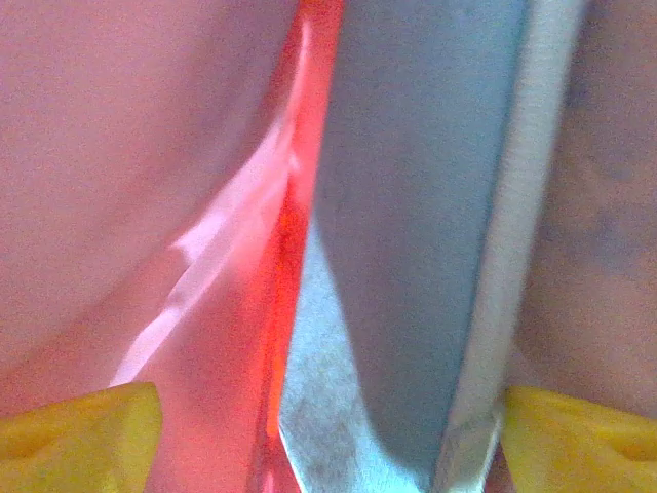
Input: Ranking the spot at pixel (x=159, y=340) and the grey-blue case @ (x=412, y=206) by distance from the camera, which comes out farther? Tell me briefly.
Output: It's the spot at pixel (x=159, y=340).
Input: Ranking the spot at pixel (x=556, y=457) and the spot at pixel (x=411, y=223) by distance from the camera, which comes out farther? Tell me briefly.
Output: It's the spot at pixel (x=411, y=223).
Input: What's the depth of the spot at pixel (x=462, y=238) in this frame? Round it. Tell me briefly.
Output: About 8 cm from the camera.
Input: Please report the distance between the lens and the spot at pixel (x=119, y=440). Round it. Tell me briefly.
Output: Around 8 cm.
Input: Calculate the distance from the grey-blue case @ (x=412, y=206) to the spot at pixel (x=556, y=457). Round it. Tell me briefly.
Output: Roughly 6 cm in a straight line.
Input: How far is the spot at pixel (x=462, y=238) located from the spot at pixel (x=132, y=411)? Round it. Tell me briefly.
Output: About 8 cm.
